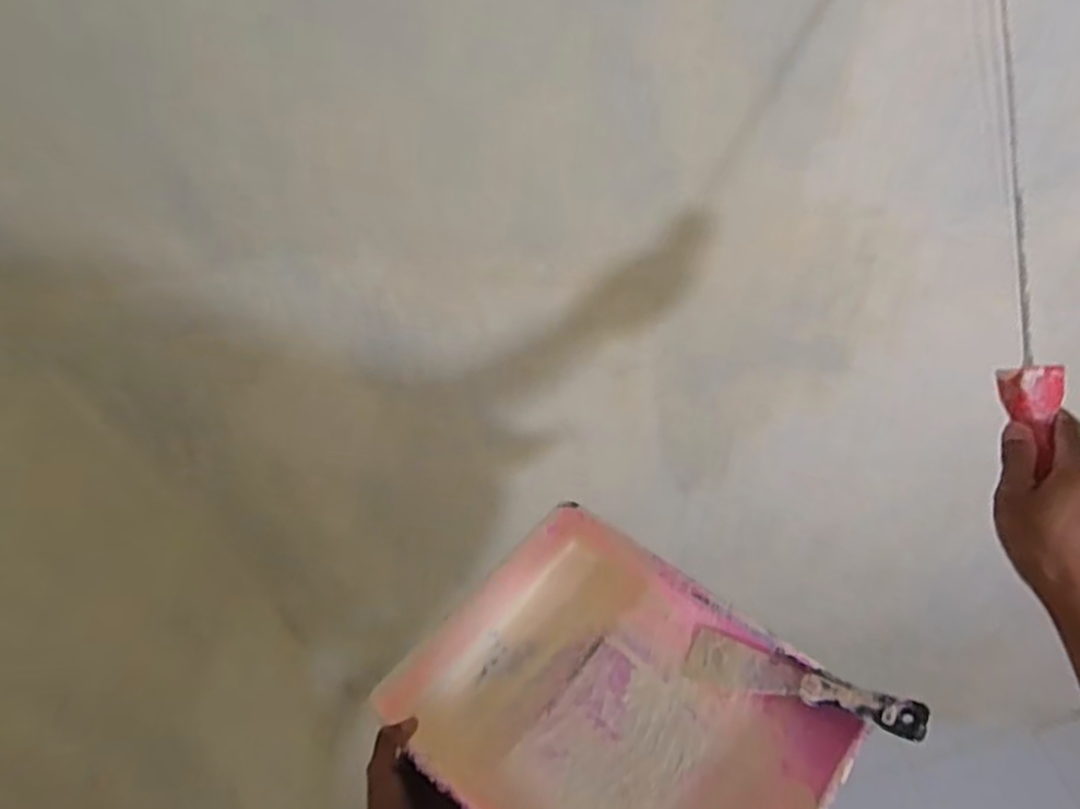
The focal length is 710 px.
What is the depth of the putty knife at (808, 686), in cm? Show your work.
Edges: (688, 649), (928, 724)
True span parallel to the image plane ≈ 21.8 cm
Apparent span = √((928 − 688)² + (724 − 649)²) = 251 px
Distance = focal length × true span ÷ apparent span = 710 × 21.8 ÷ 251 = 61.7 cm
